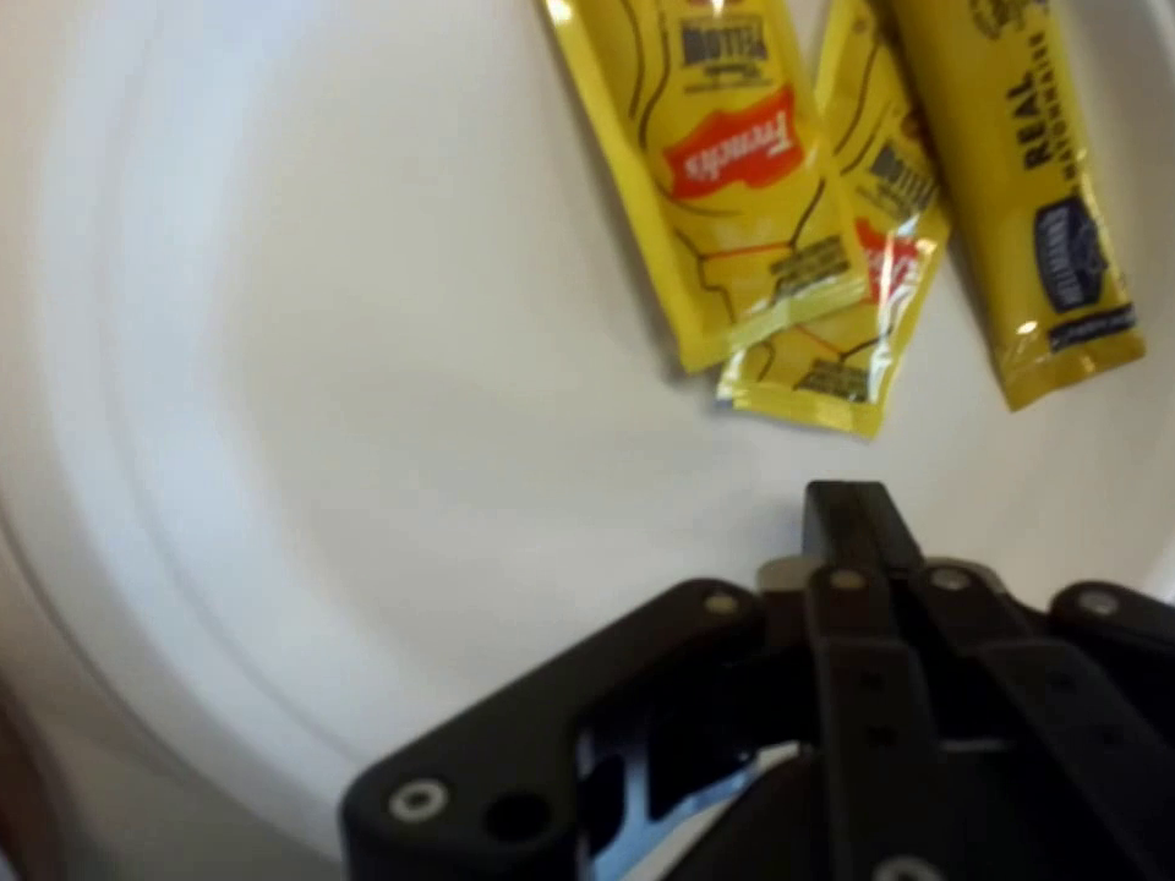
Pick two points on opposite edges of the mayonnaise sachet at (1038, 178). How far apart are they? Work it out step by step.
True size ≈ 2.6 cm
Opposite edges: (951, 205), (1088, 163)
Size in pixels = √((1088 - 951)² + (205 - 163)²) = 143 px
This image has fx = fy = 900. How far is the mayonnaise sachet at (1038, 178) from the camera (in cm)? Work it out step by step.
Distance from the camera = focal length × true size / size in pixels = 900 × 2.6 / 143 = 16.4 cm
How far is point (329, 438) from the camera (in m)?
0.15
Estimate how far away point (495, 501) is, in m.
0.17
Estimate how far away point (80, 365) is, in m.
0.14
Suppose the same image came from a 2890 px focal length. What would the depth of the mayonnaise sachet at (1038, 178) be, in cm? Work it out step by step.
Distance from the camera = focal length × true size / size in pixels = 2890 × 2.6 / 143 = 52.5 cm
